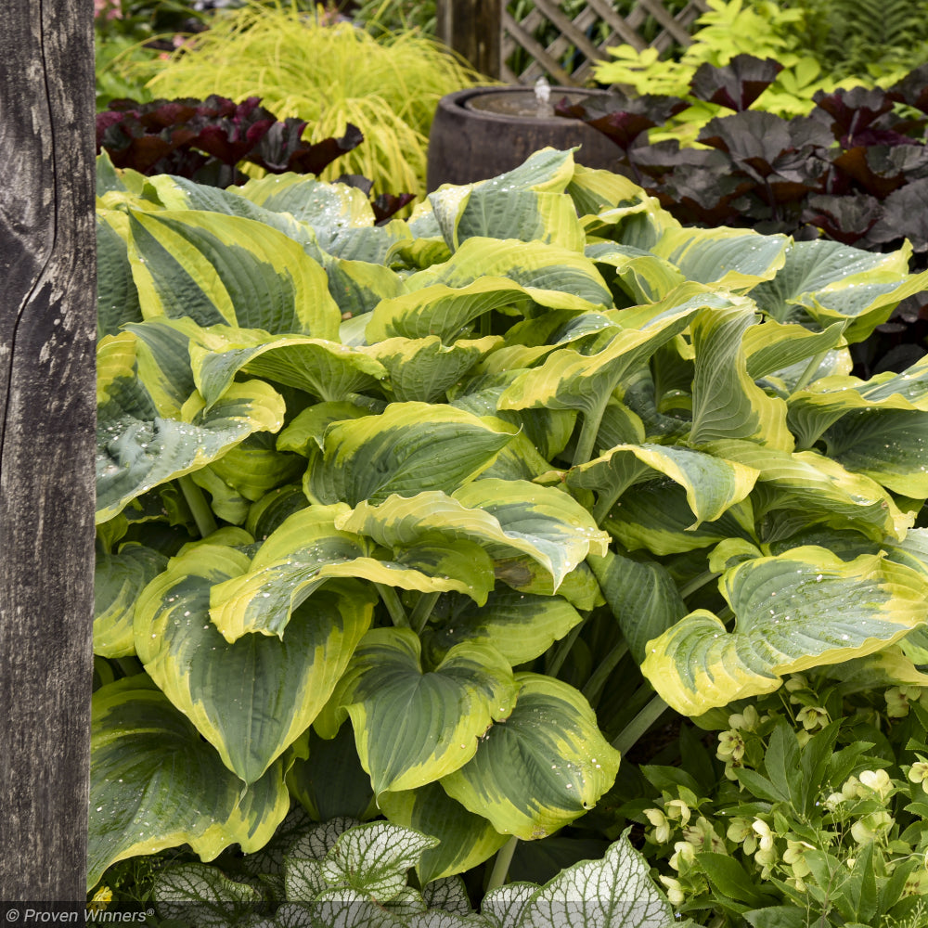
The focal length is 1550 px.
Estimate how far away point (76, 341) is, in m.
1.355
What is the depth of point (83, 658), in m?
1.406
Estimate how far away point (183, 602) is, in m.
1.684
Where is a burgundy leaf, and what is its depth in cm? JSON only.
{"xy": [622, 114], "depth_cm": 267.4}
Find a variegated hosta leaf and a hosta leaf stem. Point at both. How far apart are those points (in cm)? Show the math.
Variegated hosta leaf: at (330, 560), depth: about 166.9 cm
Hosta leaf stem: at (589, 431), depth: about 182.5 cm
Offset in the image plane: about 32.3 cm
Depth offset = 182.5 - 166.9 = 15.6 cm
Total distance = sqrt(offset in the image plane^2 + depth offset^2) = sqrt(32.3^2 + 15.6^2) = 35.9 cm
